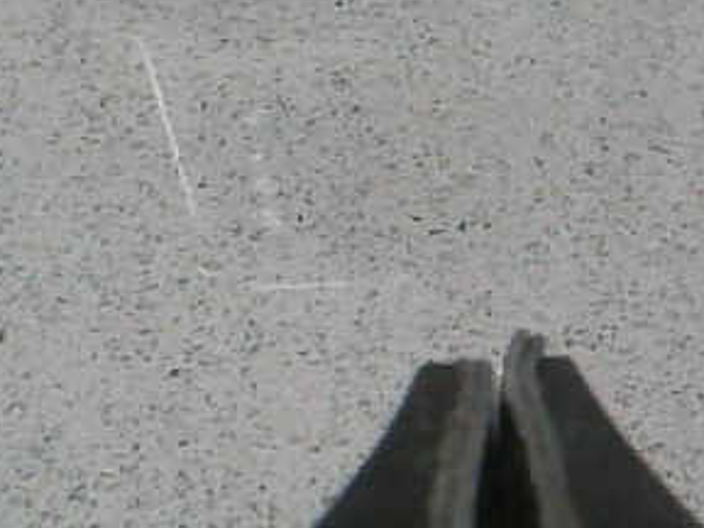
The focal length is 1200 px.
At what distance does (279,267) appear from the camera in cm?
34.2

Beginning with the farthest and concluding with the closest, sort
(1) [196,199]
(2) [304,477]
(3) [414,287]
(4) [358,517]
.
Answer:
1. (1) [196,199]
2. (3) [414,287]
3. (2) [304,477]
4. (4) [358,517]

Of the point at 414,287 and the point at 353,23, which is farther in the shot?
the point at 353,23

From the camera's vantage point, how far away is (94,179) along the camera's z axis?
14.48 inches

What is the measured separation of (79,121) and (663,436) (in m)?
0.203

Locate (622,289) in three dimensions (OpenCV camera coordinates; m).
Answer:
(0.075, 0.007, 0.328)

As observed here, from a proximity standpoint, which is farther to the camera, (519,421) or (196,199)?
(196,199)

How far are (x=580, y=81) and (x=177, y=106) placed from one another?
12.9cm

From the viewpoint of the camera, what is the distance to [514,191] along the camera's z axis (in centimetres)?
35.3

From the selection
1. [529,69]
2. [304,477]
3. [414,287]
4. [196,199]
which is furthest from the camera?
[529,69]

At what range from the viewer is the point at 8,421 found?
1.041ft

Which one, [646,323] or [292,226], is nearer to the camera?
[646,323]

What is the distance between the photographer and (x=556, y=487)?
92 millimetres

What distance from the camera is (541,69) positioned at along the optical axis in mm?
385

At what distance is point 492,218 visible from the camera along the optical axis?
0.347 m

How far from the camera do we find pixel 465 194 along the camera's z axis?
35.3 centimetres

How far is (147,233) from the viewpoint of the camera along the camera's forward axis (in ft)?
1.157

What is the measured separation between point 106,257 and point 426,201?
0.300 feet

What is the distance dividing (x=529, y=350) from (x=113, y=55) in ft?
0.598

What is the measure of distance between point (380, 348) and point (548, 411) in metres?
0.216

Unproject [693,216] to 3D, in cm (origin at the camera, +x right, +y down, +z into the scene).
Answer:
(9.9, -1.3, 34.2)

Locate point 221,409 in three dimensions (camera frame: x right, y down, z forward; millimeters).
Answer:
(-33, 36, 314)

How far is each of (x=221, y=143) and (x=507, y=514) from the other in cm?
27.7
